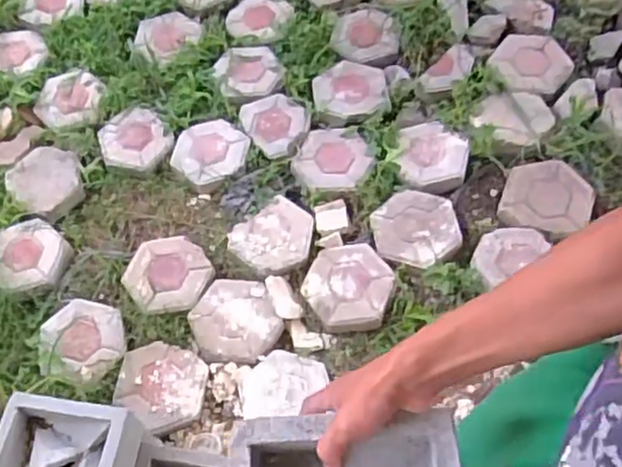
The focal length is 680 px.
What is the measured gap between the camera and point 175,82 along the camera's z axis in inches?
74.31

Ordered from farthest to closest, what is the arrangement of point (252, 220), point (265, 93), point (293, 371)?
point (265, 93) → point (252, 220) → point (293, 371)

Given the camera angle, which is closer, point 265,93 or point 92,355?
point 92,355

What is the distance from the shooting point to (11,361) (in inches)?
58.00

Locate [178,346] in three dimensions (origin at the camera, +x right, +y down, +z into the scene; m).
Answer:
(-0.297, 0.252, 1.520)

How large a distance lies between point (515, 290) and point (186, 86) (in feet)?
4.960

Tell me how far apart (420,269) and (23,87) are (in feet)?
3.893

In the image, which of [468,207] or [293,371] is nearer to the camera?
[293,371]

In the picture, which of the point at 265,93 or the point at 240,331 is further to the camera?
the point at 265,93

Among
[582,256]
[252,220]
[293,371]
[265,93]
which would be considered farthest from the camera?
[265,93]

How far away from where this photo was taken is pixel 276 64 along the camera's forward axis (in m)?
1.899

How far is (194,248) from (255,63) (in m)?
0.587

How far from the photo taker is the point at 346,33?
6.342ft

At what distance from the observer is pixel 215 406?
58.58 inches

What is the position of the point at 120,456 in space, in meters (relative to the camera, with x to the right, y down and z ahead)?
(-0.298, 0.349, 1.061)

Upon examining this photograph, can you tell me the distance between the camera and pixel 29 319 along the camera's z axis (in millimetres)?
1555

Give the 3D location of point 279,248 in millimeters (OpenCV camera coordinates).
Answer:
(-76, 36, 1630)

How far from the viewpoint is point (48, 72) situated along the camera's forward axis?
6.196 feet

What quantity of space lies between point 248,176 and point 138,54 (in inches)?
20.14

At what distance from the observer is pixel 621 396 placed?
0.340 metres

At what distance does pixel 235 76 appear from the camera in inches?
74.40

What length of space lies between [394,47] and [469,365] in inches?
58.54

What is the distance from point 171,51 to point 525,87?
3.173ft
